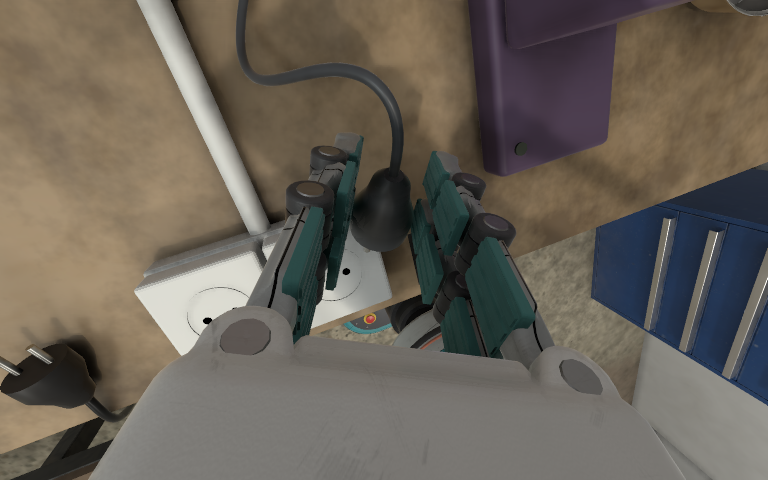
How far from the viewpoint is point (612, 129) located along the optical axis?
11.16 inches

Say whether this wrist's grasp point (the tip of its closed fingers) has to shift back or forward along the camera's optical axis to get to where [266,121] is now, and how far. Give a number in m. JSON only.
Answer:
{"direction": "forward", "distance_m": 0.057}

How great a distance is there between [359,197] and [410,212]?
0.029 meters

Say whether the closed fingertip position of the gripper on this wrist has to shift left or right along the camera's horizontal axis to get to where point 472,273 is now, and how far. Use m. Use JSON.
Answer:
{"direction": "right", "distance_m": 0.027}

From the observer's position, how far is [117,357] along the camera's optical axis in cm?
23.7

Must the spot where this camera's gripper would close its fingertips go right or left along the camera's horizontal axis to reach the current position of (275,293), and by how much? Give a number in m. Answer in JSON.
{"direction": "left", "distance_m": 0.026}

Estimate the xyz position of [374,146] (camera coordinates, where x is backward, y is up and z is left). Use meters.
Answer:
(-0.230, 0.072, 0.007)

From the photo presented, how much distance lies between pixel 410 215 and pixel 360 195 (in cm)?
2.9

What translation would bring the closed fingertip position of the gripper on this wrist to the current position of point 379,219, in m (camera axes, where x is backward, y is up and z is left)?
(-0.007, -0.007, 0.005)

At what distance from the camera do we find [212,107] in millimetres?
182

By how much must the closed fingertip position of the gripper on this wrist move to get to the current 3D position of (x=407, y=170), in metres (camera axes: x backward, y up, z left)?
(-0.097, 0.039, -0.017)

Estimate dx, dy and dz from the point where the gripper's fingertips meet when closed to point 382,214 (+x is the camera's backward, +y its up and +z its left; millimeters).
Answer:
(-5, -5, 3)

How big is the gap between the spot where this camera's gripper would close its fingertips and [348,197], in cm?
4.9

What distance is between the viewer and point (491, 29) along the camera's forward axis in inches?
7.71

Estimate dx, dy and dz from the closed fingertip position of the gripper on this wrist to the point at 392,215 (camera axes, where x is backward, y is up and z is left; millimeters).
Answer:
(-5, -6, -2)

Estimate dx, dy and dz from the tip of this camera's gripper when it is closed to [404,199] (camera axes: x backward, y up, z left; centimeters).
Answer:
(-0.1, 0.2, -0.8)

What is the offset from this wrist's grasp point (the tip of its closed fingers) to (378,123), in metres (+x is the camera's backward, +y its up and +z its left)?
(-0.077, 0.069, 0.007)

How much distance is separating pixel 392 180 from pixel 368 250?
0.061 metres

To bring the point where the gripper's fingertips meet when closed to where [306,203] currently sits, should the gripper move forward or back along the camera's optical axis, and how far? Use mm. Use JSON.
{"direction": "back", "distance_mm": 60}

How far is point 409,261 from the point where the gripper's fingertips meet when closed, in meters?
0.137
